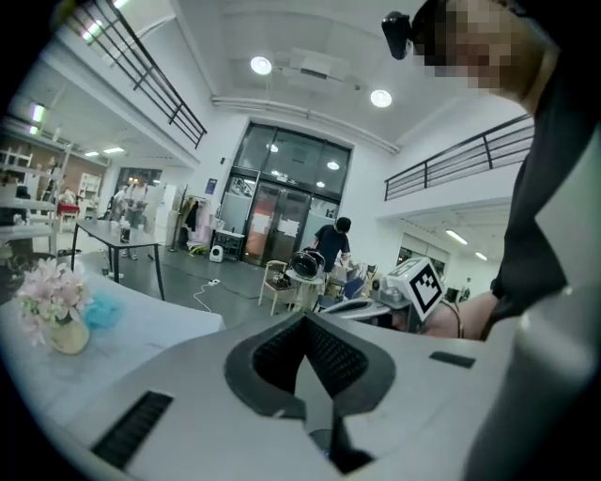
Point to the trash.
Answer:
(102, 313)

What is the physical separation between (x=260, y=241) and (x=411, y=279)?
13.583 ft

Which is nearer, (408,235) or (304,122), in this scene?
(304,122)

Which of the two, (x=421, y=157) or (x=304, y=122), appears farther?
(x=304, y=122)

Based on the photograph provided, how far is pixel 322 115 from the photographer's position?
131.77 inches

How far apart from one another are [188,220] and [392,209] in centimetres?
560.9

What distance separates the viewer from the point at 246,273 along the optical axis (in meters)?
3.150

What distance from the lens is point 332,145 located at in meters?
4.245

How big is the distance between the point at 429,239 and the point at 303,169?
17.228 feet

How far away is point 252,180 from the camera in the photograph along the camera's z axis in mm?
3943

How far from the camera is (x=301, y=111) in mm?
3358

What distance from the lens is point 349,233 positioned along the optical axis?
403.3 centimetres

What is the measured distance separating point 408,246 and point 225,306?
5529mm

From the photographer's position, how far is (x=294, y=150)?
4111mm

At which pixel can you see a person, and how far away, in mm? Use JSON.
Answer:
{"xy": [332, 242], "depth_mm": 2094}

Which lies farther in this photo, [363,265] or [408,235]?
[408,235]

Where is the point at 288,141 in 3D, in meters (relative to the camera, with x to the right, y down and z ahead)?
(-0.479, -3.302, 4.073)

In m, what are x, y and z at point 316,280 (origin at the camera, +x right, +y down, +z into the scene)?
(0.166, 0.473, 1.705)

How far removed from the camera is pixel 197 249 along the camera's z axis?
3.290m
